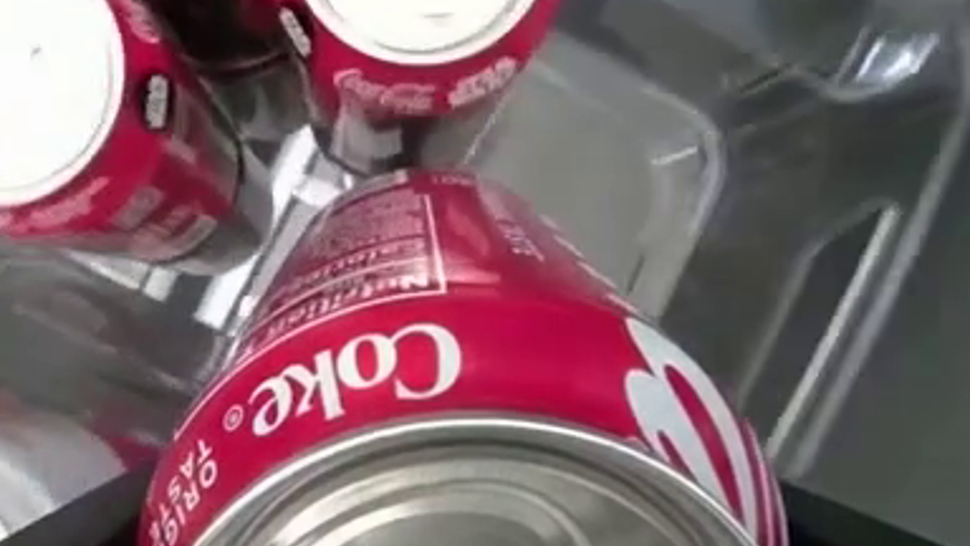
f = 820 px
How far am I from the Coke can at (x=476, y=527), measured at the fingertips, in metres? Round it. 0.04m in a straight line.
